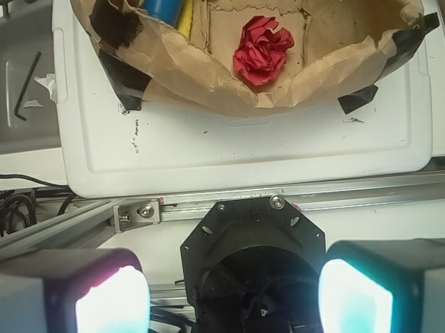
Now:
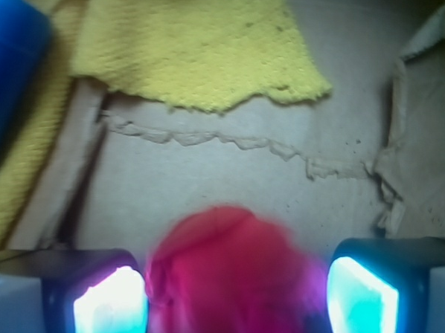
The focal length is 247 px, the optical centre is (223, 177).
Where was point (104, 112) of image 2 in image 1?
[208, 3]
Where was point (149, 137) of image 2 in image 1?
[226, 10]
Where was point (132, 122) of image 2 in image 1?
[218, 5]
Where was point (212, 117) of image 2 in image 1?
[245, 0]
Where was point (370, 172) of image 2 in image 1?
[300, 9]
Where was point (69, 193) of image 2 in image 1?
[206, 30]
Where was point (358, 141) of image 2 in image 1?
[295, 0]
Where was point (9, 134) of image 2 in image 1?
[179, 14]
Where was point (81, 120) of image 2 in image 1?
[200, 7]
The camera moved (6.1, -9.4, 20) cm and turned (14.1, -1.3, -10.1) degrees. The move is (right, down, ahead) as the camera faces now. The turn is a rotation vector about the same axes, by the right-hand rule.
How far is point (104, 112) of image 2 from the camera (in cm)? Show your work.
Match in image 1: (208, 3)
Lens distortion: too large to triangulate
Estimated depth ≈ 9.1 cm
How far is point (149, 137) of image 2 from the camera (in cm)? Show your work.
Match in image 1: (226, 10)
Lens distortion: too large to triangulate
Estimated depth ≈ 9.1 cm
